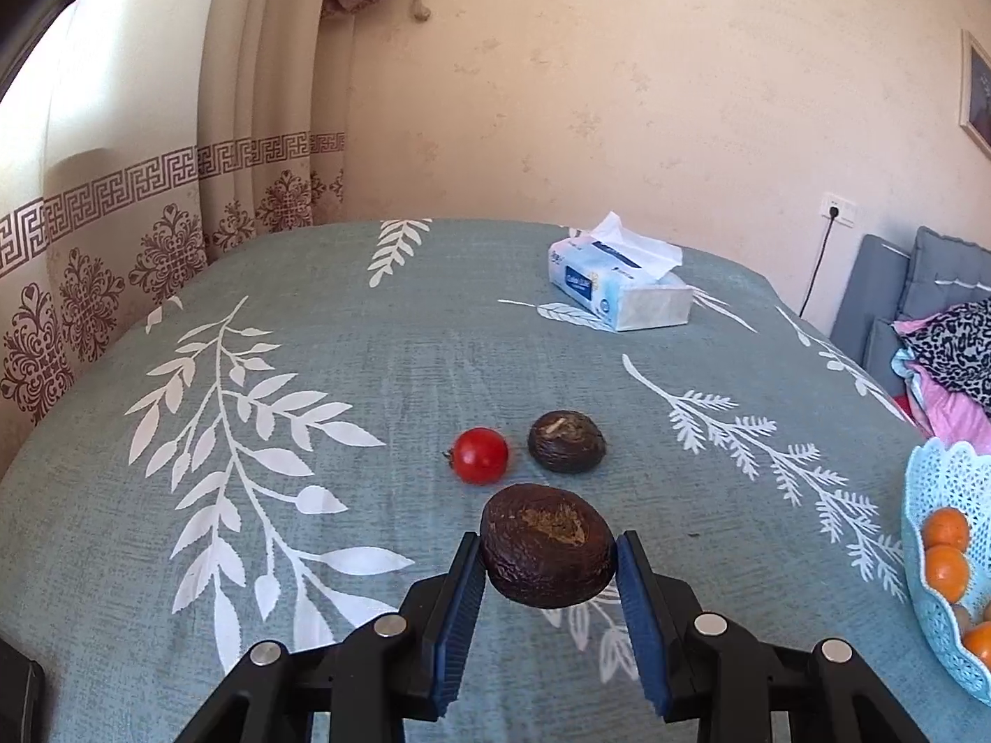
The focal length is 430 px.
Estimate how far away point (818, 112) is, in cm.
86.6
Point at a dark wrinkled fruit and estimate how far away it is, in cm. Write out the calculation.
Location: (548, 553)
Opposite edges: (481, 548), (615, 544)
Size in pixels = √((615 − 481)² + (548 − 544)²) = 134 px
Physical size ≈ 3.7 cm
Distance = focal length × physical size ÷ size in pixels = 430 × 3.7 ÷ 134 = 11.9 cm
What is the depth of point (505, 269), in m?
0.43
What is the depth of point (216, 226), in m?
0.41
